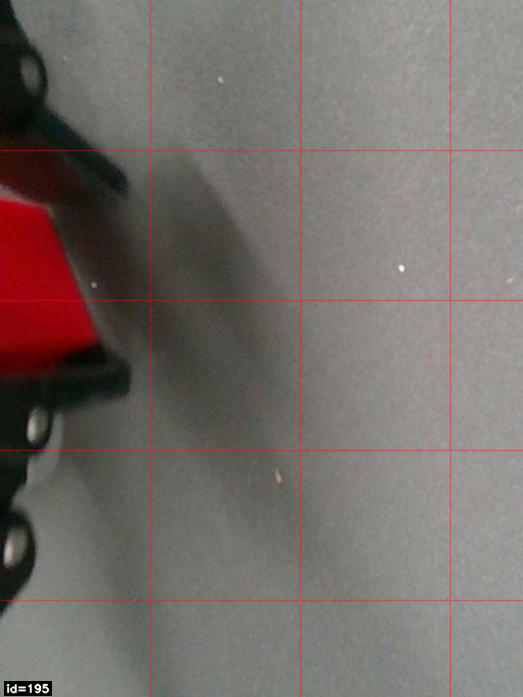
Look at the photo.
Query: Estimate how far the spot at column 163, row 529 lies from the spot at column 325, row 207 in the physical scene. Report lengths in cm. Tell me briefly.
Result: Around 7.9 centimeters.
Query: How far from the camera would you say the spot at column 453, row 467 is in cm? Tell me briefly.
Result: Depth: 13.5 centimeters.
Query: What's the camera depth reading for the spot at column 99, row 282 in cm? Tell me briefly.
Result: Looks like 15.6 centimeters.
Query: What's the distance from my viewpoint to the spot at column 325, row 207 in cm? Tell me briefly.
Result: 13.8 centimeters from the camera.
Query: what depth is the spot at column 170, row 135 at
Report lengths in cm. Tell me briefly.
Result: Maybe 14.8 centimeters.
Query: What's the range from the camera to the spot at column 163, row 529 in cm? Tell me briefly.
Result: Around 15.6 centimeters.
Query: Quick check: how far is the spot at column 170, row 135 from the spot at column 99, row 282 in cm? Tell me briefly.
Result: About 3.6 centimeters.
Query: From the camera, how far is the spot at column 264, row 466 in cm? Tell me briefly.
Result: That's 14.7 centimeters.
